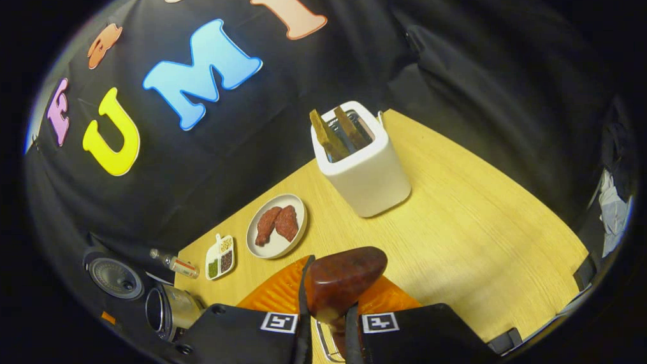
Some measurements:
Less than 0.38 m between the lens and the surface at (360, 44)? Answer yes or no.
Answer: No.
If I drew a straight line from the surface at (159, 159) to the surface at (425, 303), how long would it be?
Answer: 0.896 m.
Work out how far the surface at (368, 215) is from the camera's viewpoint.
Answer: 0.385 m.
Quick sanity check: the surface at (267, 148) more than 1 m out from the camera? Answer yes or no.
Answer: No.
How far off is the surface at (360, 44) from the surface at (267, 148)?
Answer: 0.576 m.
